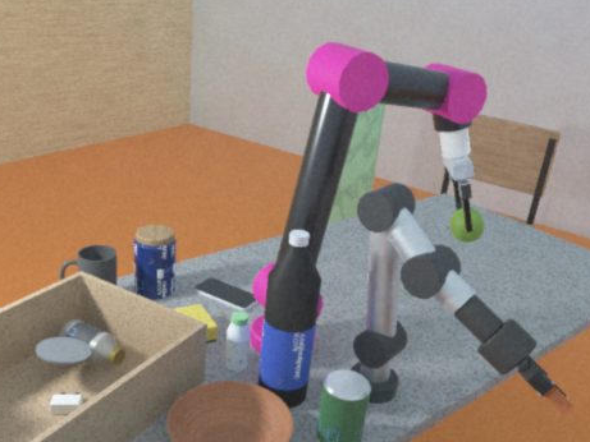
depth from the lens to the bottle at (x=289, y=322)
It's 983 millimeters away.
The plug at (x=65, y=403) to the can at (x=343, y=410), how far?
Estimated: 442 millimeters.
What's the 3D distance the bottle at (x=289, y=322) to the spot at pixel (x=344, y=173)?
About 2006 millimeters.
